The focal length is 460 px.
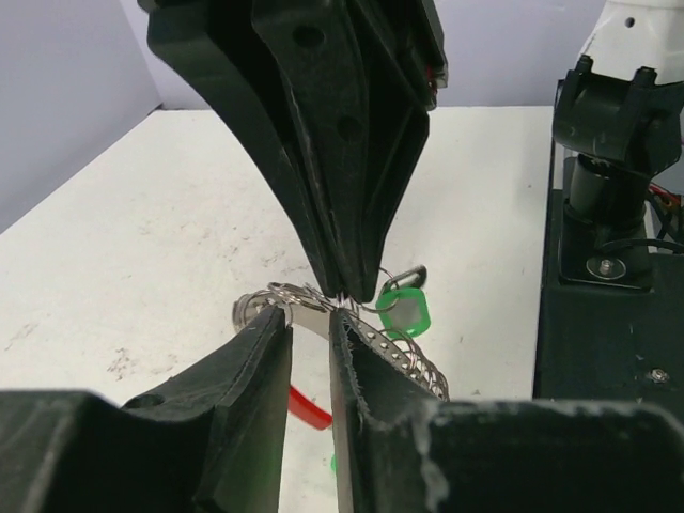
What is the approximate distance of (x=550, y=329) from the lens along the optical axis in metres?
0.377

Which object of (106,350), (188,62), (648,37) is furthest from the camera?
(106,350)

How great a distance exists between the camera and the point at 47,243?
595 mm

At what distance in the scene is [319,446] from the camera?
333 mm

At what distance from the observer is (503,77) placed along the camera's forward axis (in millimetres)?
697

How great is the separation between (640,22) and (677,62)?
0.039 metres

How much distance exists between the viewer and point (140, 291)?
1.618 ft

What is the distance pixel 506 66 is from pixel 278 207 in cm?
40.4

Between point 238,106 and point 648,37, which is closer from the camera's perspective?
point 238,106

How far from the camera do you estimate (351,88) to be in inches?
4.86

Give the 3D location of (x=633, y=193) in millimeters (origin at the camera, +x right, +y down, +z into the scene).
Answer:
(255, -55, 413)

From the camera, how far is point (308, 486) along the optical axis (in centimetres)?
31.2

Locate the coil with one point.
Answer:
(412, 363)

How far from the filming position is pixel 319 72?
0.395ft

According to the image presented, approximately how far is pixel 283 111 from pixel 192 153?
0.630 metres

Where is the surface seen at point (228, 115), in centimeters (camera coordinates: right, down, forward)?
(-3.5, -4.3, 14.2)

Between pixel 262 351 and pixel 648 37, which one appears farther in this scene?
pixel 648 37

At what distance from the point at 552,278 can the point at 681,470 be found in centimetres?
41.8
